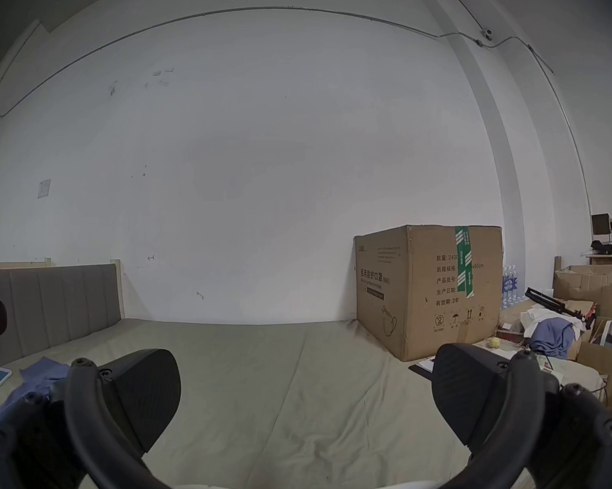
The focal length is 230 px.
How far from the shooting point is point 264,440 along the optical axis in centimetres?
36.2

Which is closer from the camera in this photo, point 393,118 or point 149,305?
point 149,305

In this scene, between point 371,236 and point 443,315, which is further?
point 371,236

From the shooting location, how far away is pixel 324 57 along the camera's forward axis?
137.6 centimetres

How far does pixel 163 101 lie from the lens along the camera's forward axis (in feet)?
4.039

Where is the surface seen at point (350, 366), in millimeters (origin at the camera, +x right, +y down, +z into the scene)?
(154, 425, 707)

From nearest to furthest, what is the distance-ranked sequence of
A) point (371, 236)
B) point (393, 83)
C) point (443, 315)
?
point (443, 315) → point (371, 236) → point (393, 83)

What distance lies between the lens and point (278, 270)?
50.49 inches

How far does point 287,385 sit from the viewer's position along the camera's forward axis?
1.969 feet

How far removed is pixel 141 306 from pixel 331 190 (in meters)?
1.415

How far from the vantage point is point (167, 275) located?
1204 millimetres

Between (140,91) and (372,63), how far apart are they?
189.6 cm

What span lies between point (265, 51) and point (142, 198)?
1.428m

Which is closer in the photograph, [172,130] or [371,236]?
[371,236]

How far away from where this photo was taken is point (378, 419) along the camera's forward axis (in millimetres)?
416

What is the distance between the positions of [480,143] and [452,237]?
1.548m

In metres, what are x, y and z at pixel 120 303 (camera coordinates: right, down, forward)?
(-1.195, 0.386, 1.115)

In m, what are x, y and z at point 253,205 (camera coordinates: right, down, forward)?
(-0.307, -0.225, 1.281)

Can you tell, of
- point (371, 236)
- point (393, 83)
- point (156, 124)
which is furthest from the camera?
point (393, 83)

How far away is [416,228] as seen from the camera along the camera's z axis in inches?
28.74

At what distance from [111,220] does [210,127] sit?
0.928 metres

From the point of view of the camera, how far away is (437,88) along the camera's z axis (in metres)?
1.489

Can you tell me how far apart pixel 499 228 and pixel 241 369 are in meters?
1.191
